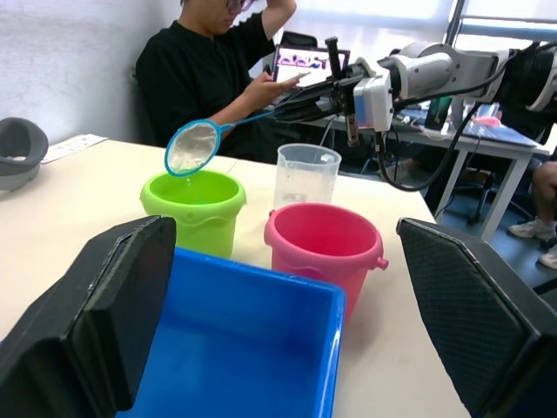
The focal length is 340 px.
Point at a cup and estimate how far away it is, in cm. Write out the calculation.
Position in the image: (306, 167)
Edges: (276, 175), (335, 180)
Size in pixels = √((335 − 276)² + (180 − 175)²) = 59 px
Real size ≈ 9.6 cm
Depth = focal length × real size ÷ size in pixels = 340 × 9.6 ÷ 59 = 55.3 cm
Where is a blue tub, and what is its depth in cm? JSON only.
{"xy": [281, 343], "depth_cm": 29.8}
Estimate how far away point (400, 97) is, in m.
0.40
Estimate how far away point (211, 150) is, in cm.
42.6
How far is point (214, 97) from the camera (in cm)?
103.0
